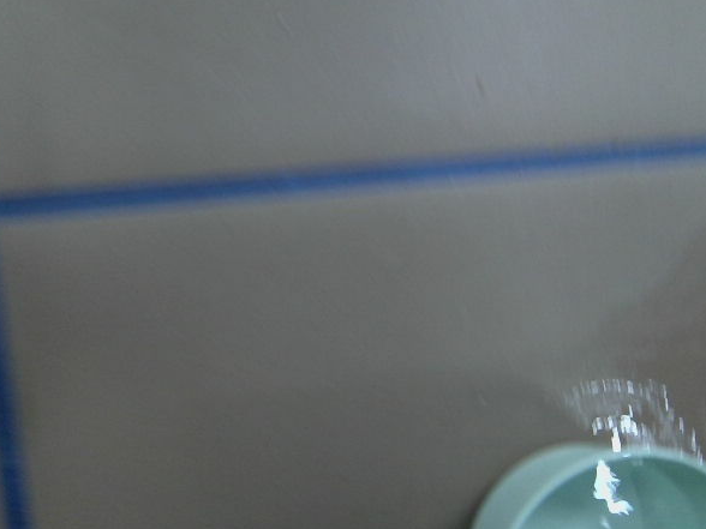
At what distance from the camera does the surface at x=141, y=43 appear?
0.217 m.
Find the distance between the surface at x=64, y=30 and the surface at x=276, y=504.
0.201 m.
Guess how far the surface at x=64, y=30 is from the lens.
0.212 m.
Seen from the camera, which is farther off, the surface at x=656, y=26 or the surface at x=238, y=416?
The surface at x=656, y=26.
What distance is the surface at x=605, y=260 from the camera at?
0.250 m.
